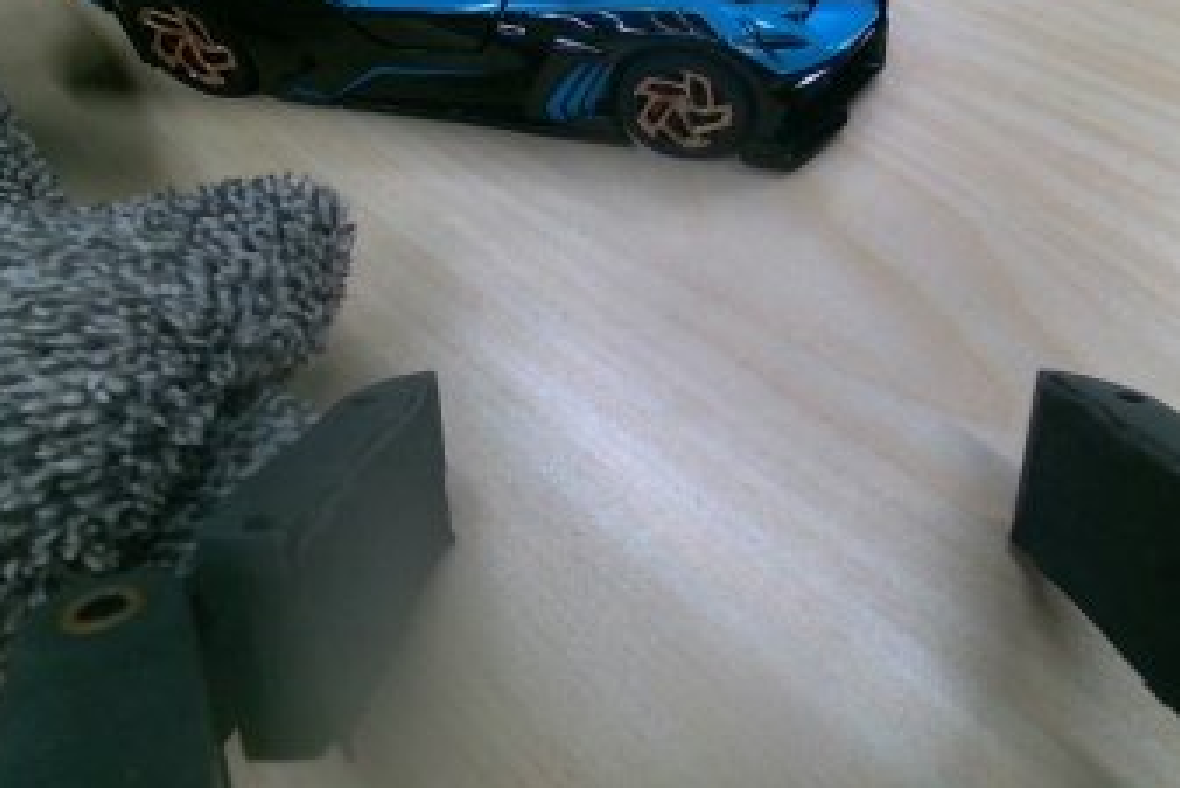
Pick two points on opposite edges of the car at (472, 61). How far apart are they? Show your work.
Real size ≈ 13.5 cm
Opposite edges: (145, 61), (884, 61)
Size in pixels = 884 - 145 = 739 px
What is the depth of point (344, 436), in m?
0.07
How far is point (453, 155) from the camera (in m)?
0.13
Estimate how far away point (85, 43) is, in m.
0.15
